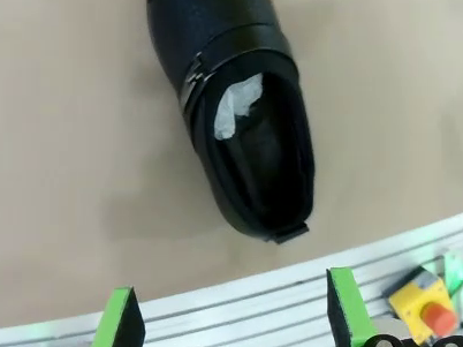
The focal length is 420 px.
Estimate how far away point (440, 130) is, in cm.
37.9
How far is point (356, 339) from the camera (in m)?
0.098
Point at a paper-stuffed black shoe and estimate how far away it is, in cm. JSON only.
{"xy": [222, 48], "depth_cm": 24.7}
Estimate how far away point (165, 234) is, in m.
0.351
